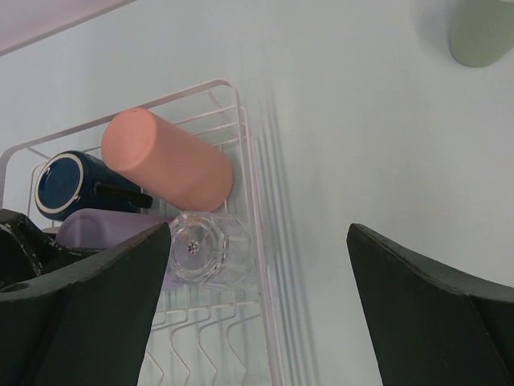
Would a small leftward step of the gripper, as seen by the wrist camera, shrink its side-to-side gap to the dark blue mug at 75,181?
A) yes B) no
A
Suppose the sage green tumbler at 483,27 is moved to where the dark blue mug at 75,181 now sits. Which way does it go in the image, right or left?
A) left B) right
A
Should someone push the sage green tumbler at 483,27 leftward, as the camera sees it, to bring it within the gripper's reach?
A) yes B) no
A
